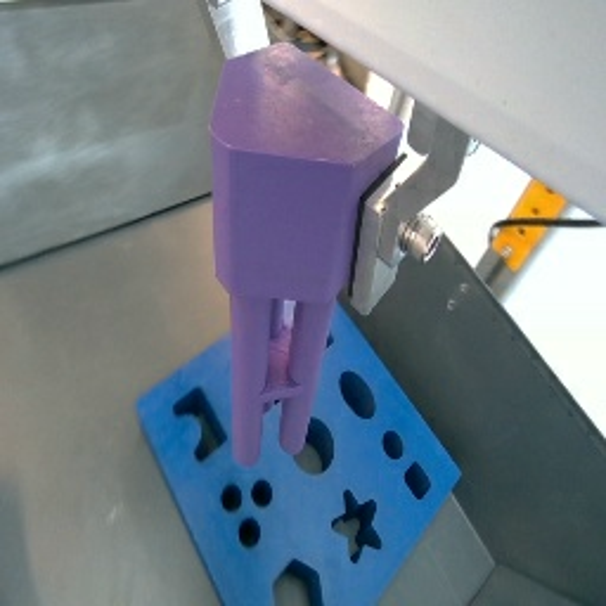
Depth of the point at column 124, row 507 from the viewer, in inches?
13.5 in
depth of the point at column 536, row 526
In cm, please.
34.8 cm
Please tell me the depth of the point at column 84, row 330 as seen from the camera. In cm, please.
41.6 cm
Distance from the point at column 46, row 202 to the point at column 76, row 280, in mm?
81 mm
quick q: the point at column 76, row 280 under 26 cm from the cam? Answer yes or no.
no
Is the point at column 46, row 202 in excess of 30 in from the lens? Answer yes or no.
no
